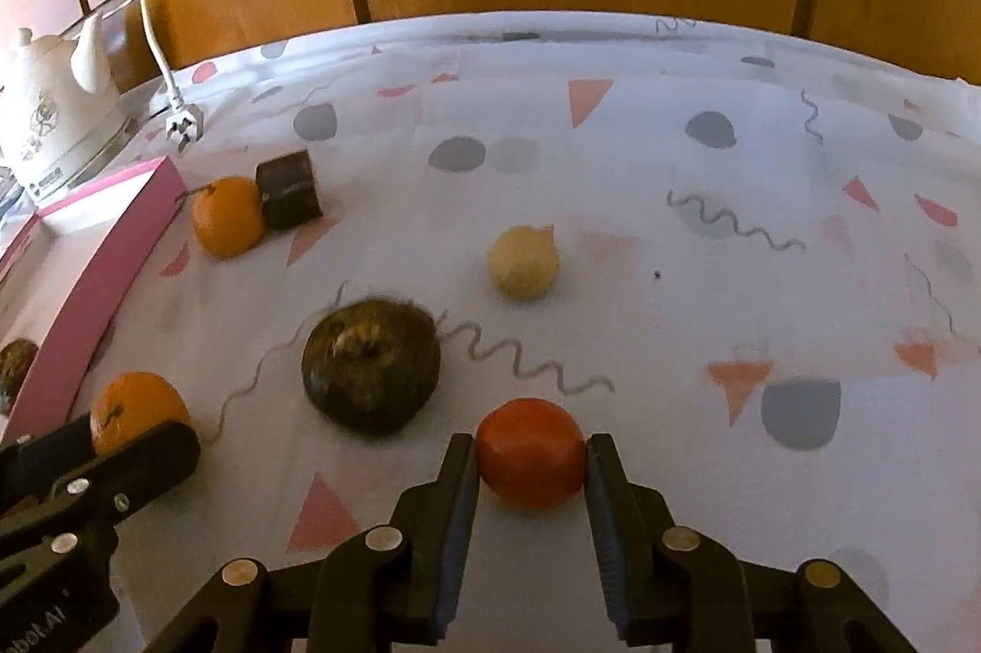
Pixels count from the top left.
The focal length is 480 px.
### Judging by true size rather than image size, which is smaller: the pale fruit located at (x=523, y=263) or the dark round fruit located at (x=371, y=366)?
pale fruit

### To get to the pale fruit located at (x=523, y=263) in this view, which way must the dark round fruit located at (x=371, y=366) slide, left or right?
right

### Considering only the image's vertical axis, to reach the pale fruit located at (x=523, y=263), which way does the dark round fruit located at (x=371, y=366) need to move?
up

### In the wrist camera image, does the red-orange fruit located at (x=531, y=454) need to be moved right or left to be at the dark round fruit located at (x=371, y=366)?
left

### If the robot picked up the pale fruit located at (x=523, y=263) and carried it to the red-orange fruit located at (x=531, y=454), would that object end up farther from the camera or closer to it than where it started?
closer

